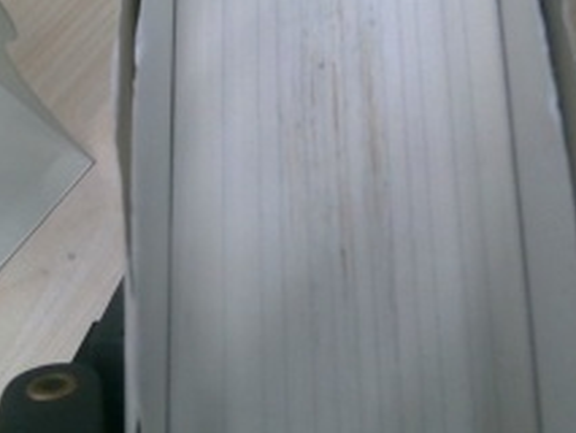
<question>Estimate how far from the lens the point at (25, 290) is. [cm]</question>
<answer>about 27.3 cm</answer>
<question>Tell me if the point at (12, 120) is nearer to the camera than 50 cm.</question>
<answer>yes</answer>
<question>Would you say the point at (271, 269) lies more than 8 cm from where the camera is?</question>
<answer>no</answer>
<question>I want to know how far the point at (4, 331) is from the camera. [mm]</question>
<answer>about 267 mm</answer>
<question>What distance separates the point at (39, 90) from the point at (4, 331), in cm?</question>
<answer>about 12.4 cm</answer>
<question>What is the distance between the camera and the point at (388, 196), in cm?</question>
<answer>about 6.7 cm</answer>
